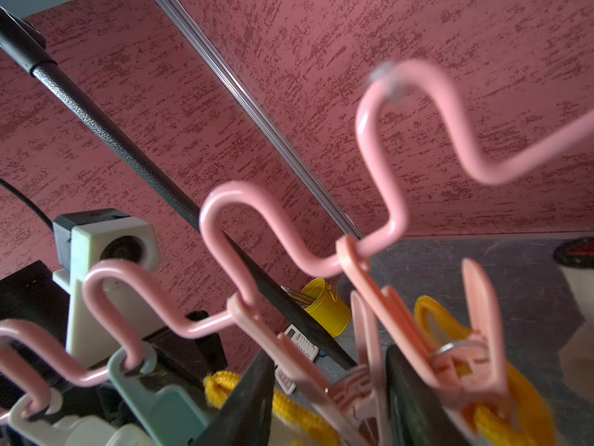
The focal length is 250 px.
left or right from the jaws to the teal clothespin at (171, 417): left
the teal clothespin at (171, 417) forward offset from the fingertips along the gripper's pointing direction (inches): 0.2
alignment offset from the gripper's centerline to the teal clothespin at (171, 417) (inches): left: 3.0, down: 1.8
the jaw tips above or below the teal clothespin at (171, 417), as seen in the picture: above
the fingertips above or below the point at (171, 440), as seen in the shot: above
